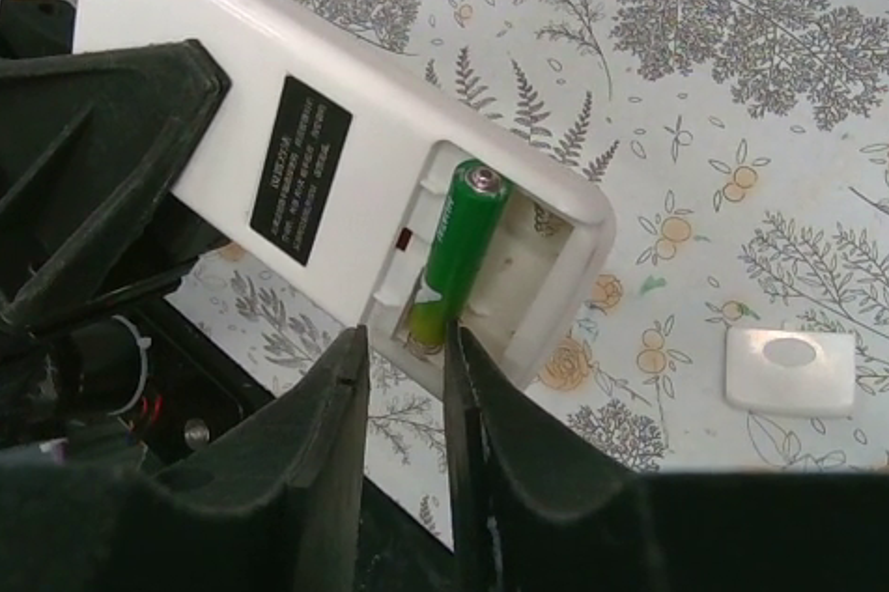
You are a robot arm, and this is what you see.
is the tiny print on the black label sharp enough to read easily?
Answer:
no, the label text is too blurry to read clearly.
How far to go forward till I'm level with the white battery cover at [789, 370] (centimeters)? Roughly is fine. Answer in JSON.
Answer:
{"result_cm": 8}
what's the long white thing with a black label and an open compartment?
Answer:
a remote control
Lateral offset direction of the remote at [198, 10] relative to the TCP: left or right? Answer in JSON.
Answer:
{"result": "left"}
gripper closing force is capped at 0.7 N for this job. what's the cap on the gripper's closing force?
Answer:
the closing force is capped at 0.7 N.
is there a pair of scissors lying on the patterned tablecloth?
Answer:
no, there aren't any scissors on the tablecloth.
